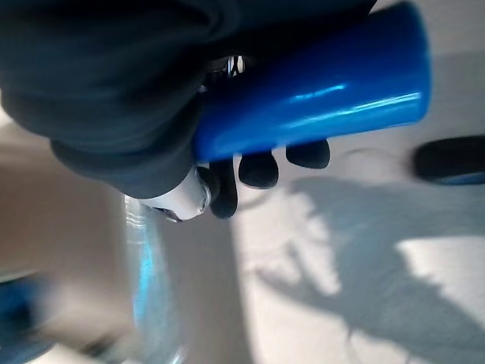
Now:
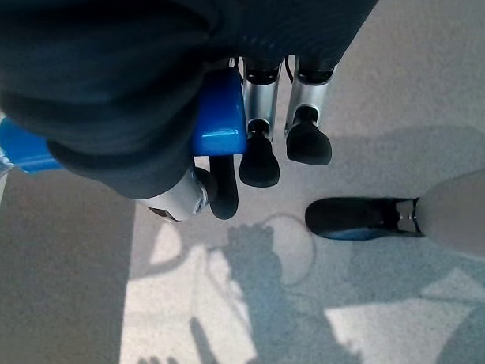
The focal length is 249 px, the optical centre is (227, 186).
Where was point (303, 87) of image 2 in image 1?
moved
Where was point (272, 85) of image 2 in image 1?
moved
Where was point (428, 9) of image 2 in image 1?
out of view
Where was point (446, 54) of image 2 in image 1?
out of view
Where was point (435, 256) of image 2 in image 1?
out of view
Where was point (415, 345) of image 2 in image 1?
out of view
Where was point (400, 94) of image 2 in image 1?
out of view
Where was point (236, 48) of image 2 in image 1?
on the gripper
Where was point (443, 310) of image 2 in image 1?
out of view
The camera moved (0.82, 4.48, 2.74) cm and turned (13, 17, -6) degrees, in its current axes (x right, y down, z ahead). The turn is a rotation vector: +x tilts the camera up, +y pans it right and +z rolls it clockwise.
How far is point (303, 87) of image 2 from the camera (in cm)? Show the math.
Match in image 1: it moved, so can't triangulate
Depth by eye ≈ 12.7 cm
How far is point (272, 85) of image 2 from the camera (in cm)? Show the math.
Match in image 1: it moved, so can't triangulate
Depth by eye ≈ 13.2 cm
